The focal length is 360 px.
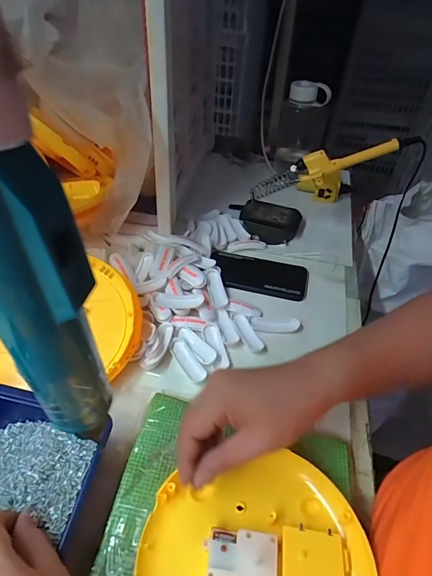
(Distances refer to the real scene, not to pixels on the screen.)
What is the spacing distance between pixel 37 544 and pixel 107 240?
1.442 ft

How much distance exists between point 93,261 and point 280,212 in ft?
1.157

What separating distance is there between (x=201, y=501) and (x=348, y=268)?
433 millimetres

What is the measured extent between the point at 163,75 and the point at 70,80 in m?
0.163

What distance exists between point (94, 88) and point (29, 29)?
0.096 metres

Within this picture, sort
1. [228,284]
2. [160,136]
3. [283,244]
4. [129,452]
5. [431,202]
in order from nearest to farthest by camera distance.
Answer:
[129,452] → [160,136] → [228,284] → [283,244] → [431,202]

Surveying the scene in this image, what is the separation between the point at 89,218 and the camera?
57.5 cm

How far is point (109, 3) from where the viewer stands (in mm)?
524

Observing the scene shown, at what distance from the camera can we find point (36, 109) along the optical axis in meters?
0.553

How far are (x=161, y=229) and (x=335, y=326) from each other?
32.0cm

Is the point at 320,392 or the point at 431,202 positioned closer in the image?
the point at 320,392

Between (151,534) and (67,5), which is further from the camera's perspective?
(67,5)

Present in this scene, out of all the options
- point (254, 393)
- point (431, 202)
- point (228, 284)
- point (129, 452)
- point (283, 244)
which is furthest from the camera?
point (431, 202)

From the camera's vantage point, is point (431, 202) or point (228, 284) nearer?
point (228, 284)

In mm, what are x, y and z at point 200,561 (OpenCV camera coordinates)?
(-13, 228, 297)

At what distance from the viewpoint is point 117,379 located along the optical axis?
43.4 centimetres

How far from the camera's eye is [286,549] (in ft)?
0.941

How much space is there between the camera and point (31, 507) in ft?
0.986

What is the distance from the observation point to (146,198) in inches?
26.06

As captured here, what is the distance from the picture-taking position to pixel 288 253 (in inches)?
24.42

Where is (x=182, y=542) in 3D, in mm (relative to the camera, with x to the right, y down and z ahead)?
(-28, 216, 303)

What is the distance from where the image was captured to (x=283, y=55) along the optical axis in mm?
811

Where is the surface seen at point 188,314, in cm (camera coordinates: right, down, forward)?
(-3.8, 3.7, 49.4)
